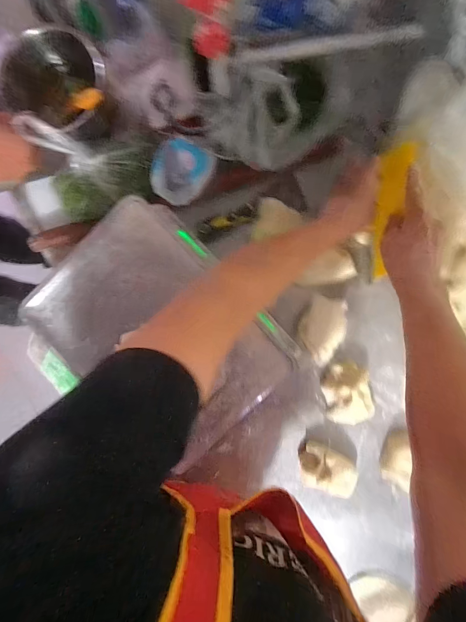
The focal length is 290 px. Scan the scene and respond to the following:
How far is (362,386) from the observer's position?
465 mm

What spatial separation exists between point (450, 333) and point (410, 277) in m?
0.076

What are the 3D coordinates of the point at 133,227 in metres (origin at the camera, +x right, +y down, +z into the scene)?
(-0.140, -0.117, 0.408)

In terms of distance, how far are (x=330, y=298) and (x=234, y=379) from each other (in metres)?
0.209

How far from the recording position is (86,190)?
448 millimetres

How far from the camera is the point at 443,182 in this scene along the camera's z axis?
404 mm

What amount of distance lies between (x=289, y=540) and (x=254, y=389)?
0.606 feet

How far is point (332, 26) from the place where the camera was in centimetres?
38.3

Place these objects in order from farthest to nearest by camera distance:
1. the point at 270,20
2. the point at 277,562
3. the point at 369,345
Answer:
the point at 369,345
the point at 270,20
the point at 277,562

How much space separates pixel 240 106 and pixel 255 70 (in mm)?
43

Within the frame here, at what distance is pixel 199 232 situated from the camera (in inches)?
19.55

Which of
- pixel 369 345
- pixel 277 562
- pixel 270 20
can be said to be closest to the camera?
pixel 277 562

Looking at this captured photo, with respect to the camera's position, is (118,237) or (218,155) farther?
(218,155)

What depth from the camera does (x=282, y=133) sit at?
17.06 inches

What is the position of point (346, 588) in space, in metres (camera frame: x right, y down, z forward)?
(0.092, 0.224, 0.233)

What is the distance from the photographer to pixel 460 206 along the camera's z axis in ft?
1.301

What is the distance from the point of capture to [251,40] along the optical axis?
1.313ft

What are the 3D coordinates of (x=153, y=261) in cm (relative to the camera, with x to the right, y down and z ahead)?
(-11.4, -7.1, 41.5)

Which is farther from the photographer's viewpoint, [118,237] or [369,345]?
[369,345]

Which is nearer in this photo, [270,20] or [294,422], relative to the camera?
[270,20]

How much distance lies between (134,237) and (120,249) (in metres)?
0.027

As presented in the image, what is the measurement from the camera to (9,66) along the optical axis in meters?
0.417

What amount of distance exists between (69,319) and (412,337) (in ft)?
1.484
